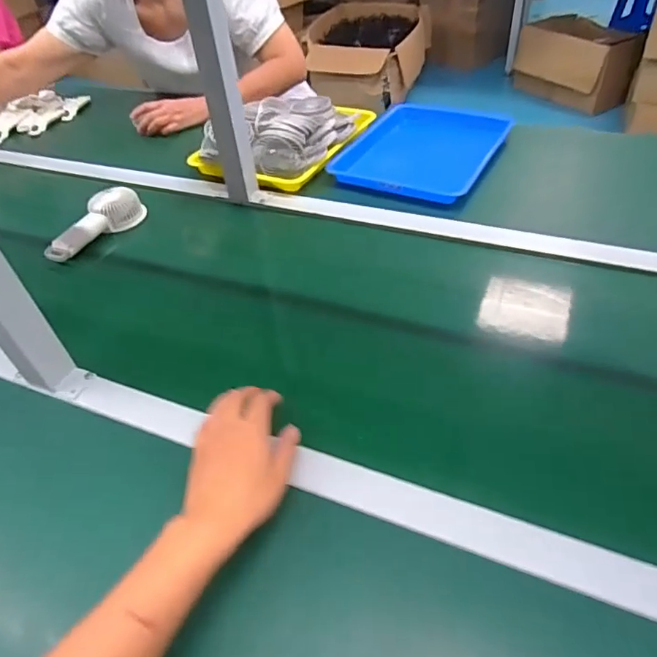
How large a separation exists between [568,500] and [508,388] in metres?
0.15

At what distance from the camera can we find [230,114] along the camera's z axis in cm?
75.8

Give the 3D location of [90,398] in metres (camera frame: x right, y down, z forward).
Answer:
(-0.276, 0.082, 0.587)

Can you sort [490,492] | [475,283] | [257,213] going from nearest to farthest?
[490,492], [475,283], [257,213]

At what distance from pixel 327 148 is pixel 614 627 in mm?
792

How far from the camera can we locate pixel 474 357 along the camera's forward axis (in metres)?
0.67

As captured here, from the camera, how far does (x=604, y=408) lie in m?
0.54

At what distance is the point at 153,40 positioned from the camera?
1.20m

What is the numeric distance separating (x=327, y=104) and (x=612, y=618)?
0.96 meters

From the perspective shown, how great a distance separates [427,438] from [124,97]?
117.0 centimetres

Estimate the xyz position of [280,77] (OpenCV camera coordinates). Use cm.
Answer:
(-11.1, -59.4, 119.6)

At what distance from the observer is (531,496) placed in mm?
590

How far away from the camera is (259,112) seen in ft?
3.17

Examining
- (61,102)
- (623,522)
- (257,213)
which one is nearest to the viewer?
(623,522)

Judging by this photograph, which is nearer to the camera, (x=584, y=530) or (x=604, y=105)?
(x=584, y=530)

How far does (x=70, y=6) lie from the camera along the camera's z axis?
112.6cm

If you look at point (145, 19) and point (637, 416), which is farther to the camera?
point (145, 19)

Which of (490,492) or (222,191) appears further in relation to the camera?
(222,191)

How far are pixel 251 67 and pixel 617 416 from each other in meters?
1.07

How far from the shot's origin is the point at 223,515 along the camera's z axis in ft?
1.27

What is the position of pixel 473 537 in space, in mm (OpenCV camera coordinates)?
(129, 185, 438)

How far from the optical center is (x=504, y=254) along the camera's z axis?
2.325ft

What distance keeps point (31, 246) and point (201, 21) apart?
0.46 m
